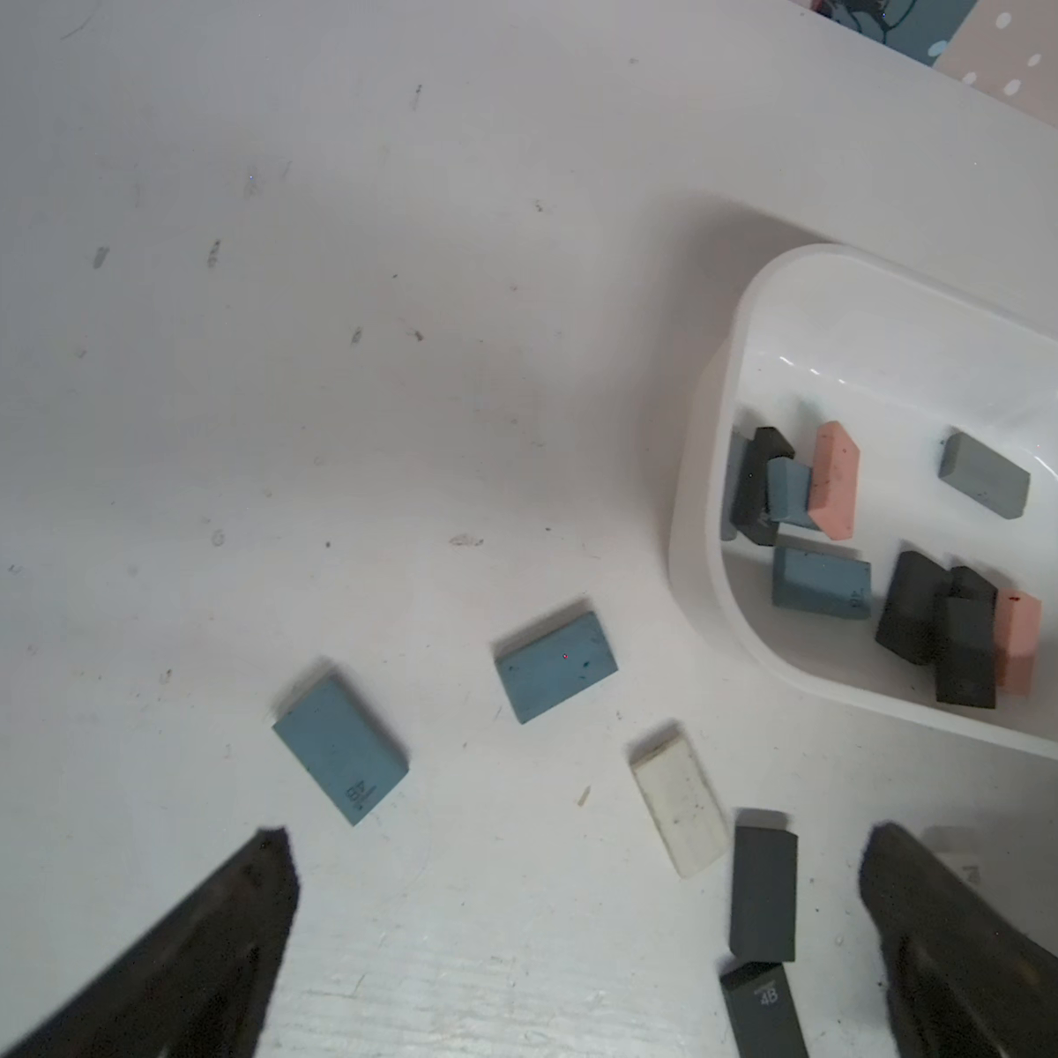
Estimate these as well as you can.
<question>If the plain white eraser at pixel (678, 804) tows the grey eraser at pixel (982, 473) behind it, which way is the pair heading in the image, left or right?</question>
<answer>left</answer>
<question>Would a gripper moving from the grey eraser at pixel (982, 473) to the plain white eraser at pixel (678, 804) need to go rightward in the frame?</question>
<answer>no</answer>
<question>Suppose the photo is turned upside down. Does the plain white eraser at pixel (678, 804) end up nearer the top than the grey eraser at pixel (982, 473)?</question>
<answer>yes</answer>
